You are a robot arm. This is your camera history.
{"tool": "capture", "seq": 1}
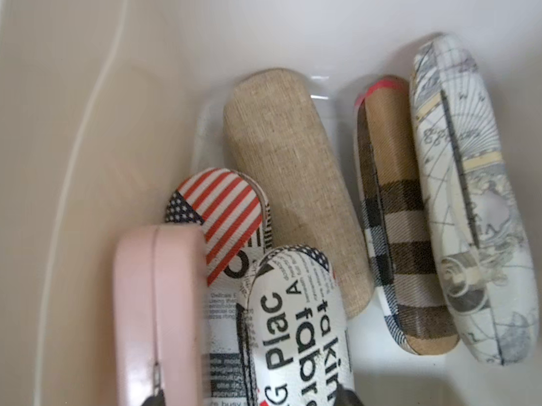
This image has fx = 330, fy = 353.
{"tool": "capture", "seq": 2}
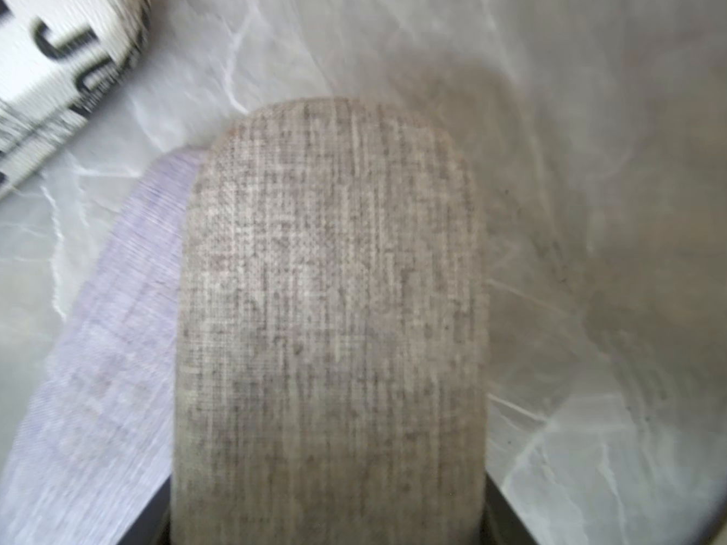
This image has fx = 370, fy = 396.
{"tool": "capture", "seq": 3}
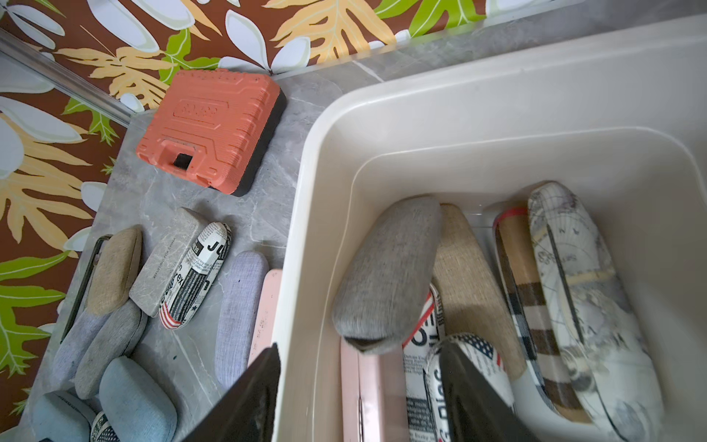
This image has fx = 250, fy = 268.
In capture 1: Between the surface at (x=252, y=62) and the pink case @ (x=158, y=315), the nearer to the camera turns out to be the pink case @ (x=158, y=315).
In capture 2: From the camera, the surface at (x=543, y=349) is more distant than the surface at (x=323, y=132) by 90 mm.
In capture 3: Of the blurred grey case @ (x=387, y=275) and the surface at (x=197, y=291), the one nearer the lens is the blurred grey case @ (x=387, y=275).
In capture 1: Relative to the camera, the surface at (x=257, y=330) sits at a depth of 146 mm.
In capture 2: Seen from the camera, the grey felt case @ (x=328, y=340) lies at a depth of 62 mm.
